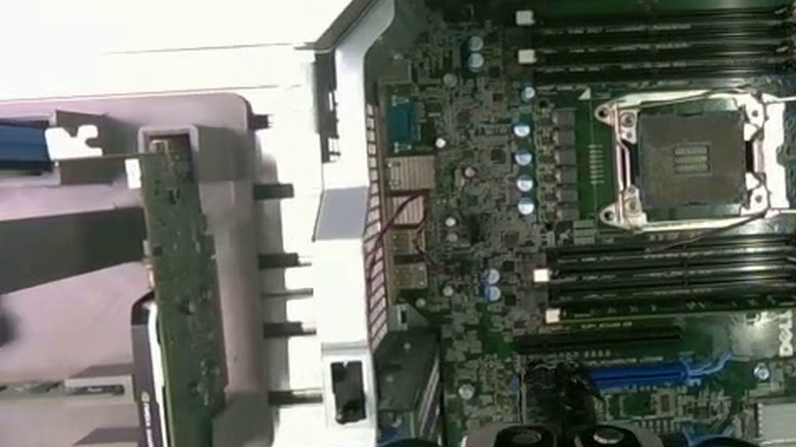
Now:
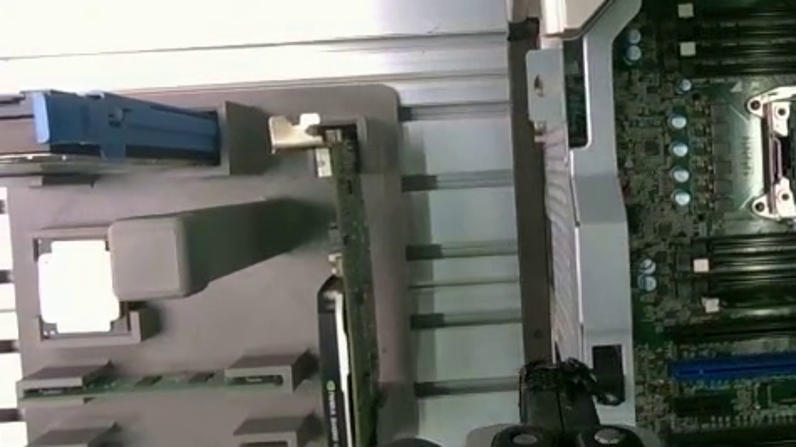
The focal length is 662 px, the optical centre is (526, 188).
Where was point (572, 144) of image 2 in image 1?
[326, 159]
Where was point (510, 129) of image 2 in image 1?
hidden
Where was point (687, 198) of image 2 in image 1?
[531, 207]
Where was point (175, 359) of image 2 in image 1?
[23, 368]
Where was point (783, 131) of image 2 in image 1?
[631, 139]
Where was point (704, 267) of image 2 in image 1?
[544, 276]
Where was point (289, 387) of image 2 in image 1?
[130, 397]
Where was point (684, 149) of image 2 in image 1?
[528, 158]
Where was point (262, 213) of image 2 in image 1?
[95, 222]
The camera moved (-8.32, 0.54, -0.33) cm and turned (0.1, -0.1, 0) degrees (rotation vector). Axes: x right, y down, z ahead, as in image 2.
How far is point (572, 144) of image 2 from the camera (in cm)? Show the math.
Same point in image 1: (326, 159)
Lens distortion: small
Corrected for the turn = (326, 159) rotated by (-0.1, 0.1, 0) degrees = (327, 160)
Shift in x = 327 − 572 = -245 px
Pixels from centre = 327 − 526 = -199 px
Depth = (focal length × move right − pixels from centre × move ahead) ÷ shift = (662 × (-8.32) − (-199) × (-0.33)) ÷ (-245) = (-5507.84 − 65.67) ÷ (-245) = -5573.51 ÷ (-245) = 22.7 cm
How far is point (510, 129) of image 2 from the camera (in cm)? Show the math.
Same point in image 1: hidden, so can't triangulate
Depth ≈ 37.7 cm
